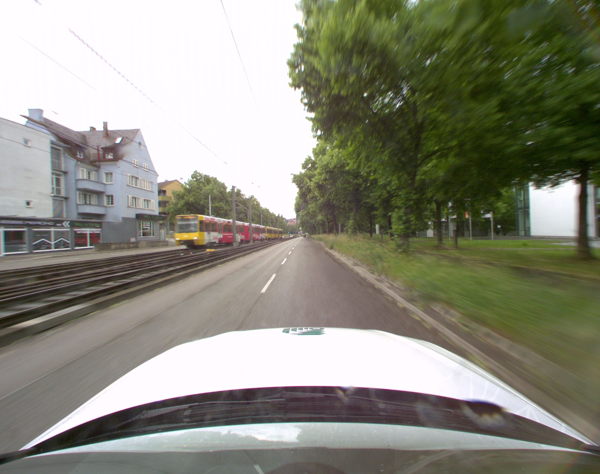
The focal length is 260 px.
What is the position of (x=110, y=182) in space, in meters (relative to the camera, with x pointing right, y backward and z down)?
(-25.81, -34.70, -7.28)

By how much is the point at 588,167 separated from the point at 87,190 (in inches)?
1757

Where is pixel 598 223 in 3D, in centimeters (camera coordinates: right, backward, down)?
(3528, -3032, -158)

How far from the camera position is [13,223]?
2166cm

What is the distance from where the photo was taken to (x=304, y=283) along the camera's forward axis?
301 inches

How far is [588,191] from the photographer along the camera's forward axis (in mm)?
9435

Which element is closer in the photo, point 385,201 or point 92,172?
point 385,201

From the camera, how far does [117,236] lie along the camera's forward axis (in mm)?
33858

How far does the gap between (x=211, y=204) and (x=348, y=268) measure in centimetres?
5721

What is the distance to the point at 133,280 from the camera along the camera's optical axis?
8.74m

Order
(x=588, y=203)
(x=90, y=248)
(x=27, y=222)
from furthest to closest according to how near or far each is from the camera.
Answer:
1. (x=90, y=248)
2. (x=27, y=222)
3. (x=588, y=203)

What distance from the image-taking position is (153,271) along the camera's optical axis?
10.9 metres

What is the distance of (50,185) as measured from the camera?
93.1 feet

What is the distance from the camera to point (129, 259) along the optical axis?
16.2m

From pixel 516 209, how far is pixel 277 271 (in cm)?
4602

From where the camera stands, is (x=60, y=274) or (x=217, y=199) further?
(x=217, y=199)

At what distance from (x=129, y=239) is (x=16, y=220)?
1432cm

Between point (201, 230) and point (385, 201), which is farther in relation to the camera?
point (201, 230)

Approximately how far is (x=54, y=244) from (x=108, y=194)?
1125 cm

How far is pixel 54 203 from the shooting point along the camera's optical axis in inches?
1182

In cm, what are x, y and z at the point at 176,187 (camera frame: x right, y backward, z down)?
(-3263, -6720, -1297)

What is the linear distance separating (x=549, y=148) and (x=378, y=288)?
6.62 m

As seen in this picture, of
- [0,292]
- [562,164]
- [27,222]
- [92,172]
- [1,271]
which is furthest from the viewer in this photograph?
[92,172]
